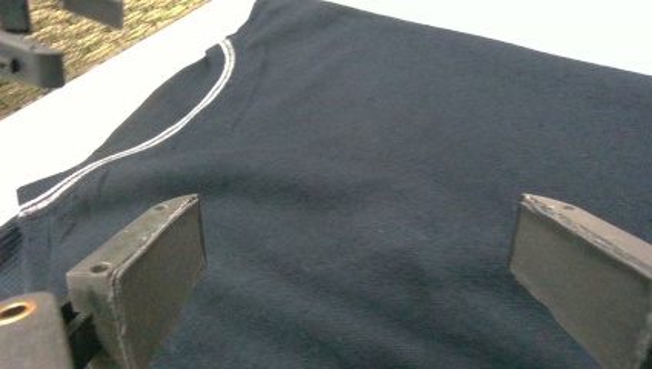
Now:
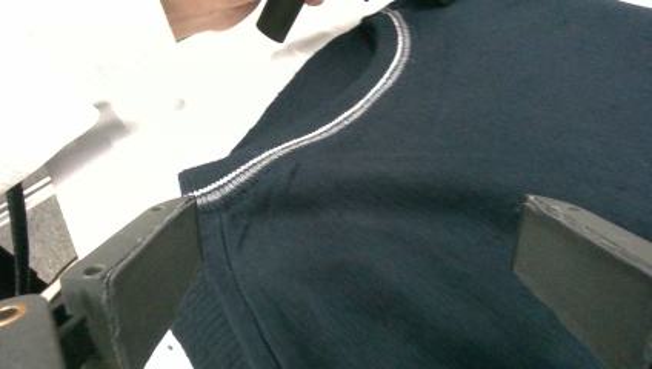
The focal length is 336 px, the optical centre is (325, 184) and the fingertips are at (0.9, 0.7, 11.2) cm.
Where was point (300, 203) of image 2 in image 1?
[113, 202]
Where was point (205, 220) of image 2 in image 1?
[36, 224]
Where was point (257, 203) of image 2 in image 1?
[79, 206]
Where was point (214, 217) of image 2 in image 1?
[44, 221]
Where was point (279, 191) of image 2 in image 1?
[94, 194]
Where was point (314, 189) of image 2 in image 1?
[121, 189]
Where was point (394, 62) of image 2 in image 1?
[217, 83]
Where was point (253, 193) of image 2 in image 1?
[74, 198]
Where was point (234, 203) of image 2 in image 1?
[60, 208]
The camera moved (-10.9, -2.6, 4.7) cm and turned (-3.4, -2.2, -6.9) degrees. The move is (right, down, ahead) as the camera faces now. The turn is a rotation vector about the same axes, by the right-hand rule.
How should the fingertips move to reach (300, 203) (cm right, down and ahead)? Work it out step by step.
In image 1: (113, 202)
Lens distortion: small
With the camera's turn undone = (113, 202) rotated by (3.4, 2.2, 6.9) degrees = (131, 158)
Parallax in x = 131 - 300 = -169 px
Pixels from centre = 131 - 325 = -194 px
Depth = (focal length × move right - pixels from centre × move ahead) / parallax = (336 × (-10.9) - (-194) × 4.7) / (-169) = (-3662.4 - (-911.8)) / (-169) = -2750.6 / (-169) = 16.3 cm
Right of the camera = (x - centre x) × depth / focal length = (300 - 325) × 16.3 / 336 = -1.2 cm
Down from the camera = (y - centre y) × depth / focal length = (203 - 184) × 16.3 / 336 = 0.9 cm
Offset = (right, down, depth) - fingertips = (-1.2, 0.9, 16.3) - (0.9, 0.7, 11.2) = (-2.1, 0.2, 5.1) cm
If I closed now, would that point be between the fingertips? no
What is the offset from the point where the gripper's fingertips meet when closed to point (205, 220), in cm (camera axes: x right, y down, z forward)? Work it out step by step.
In image 1: (36, 224)
Lens distortion: small
With the camera's turn undone = (36, 224) rotated by (3.4, 2.2, 6.9) degrees = (57, 170)
Parallax in x = 57 - 205 = -148 px
Pixels from centre = 57 - 325 = -268 px
Depth = (focal length × move right - pixels from centre × move ahead) / parallax = (336 × (-10.9) - (-268) × 4.7) / (-148) = (-3662.4 - (-1259.6)) / (-148) = -2402.8 / (-148) = 16.2 cm
Right of the camera = (x - centre x) × depth / focal length = (205 - 325) × 16.2 / 336 = -5.8 cm
Down from the camera = (y - centre y) × depth / focal length = (220 - 184) × 16.2 / 336 = 1.7 cm
Offset = (right, down, depth) - fingertips = (-5.8, 1.7, 16.2) - (0.9, 0.7, 11.2) = (-6.7, 1.0, 5.0) cm
If I closed now, would that point be between the fingertips? no
